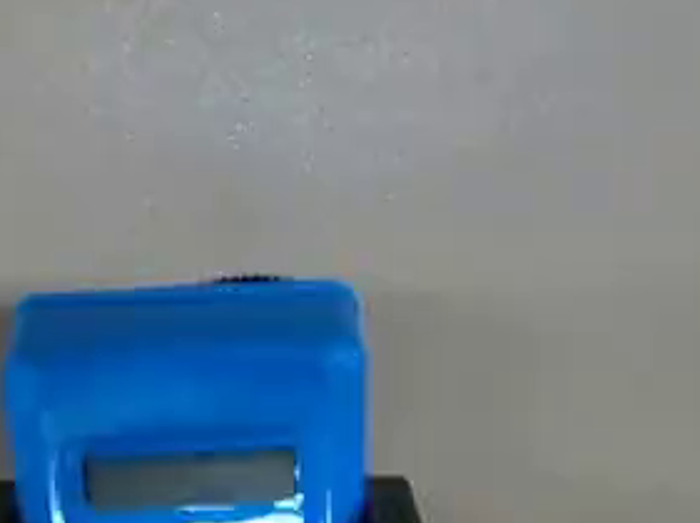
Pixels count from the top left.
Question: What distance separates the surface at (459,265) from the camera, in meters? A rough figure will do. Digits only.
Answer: 0.20

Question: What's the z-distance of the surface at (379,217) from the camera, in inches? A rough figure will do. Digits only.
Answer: 8

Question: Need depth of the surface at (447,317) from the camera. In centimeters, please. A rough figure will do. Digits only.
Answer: 20

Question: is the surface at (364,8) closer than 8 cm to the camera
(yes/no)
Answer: no

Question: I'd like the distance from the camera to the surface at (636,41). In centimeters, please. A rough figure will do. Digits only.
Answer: 21

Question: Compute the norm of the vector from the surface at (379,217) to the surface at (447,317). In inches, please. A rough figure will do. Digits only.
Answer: 1

